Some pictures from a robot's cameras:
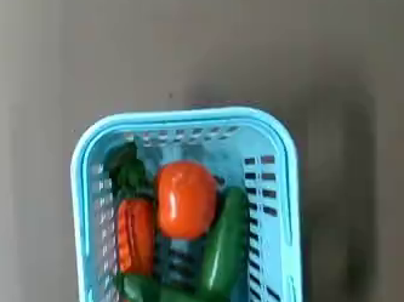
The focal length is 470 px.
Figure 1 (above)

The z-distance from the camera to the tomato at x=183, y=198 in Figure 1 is 49 cm.
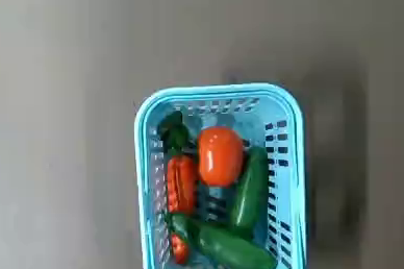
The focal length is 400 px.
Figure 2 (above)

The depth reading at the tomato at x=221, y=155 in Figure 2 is 55 cm.
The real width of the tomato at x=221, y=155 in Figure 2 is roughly 6 cm.
